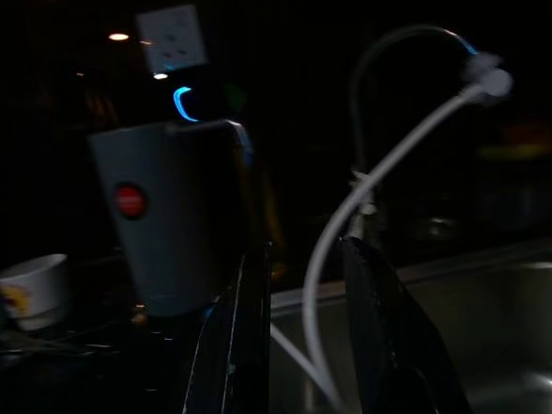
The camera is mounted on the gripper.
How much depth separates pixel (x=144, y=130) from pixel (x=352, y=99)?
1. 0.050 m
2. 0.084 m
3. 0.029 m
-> 2. 0.084 m
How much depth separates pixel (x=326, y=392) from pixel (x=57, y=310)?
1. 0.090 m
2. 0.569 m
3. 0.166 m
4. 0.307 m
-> 3. 0.166 m
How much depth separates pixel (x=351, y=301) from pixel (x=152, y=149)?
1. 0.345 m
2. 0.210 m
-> 1. 0.345 m
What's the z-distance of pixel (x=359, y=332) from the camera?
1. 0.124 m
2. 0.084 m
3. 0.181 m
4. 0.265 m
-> 2. 0.084 m
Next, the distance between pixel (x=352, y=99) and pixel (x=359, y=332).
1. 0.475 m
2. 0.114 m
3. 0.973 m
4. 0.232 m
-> 1. 0.475 m
